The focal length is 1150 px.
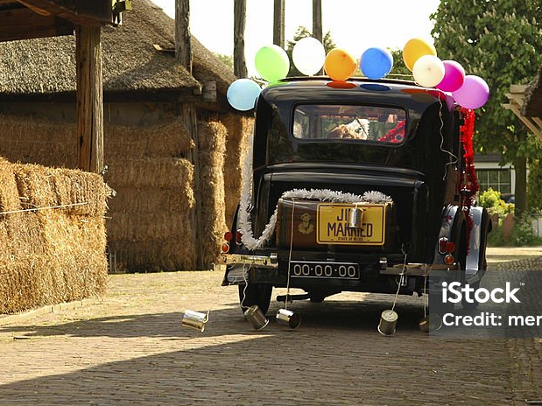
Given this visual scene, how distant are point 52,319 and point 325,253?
330 centimetres

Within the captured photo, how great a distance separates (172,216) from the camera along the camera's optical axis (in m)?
21.5

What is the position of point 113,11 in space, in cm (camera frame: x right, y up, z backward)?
(-214, 261, -1591)

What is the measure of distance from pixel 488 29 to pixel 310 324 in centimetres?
2909

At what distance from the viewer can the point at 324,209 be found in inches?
443

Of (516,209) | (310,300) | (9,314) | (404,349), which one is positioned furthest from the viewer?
(516,209)

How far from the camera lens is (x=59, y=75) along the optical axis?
2171cm

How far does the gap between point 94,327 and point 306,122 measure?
10.2 ft

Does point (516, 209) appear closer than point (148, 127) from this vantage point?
No

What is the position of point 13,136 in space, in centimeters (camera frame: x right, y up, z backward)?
(-474, 124, -2163)

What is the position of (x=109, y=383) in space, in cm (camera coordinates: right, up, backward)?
(-110, -124, -799)

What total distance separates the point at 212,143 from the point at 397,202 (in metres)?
11.1

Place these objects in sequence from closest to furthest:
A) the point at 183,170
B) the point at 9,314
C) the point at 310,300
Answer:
the point at 9,314 < the point at 310,300 < the point at 183,170

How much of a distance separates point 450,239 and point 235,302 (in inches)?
156

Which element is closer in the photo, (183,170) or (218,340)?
(218,340)

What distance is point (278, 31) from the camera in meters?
31.2

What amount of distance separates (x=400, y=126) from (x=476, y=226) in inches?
66.6

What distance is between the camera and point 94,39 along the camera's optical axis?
52.9 ft

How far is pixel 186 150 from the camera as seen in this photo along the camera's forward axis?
21732 mm

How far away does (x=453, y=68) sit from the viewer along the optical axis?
501 inches

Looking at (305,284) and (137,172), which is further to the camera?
(137,172)

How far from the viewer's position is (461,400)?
7.34 meters

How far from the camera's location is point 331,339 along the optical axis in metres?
10.7
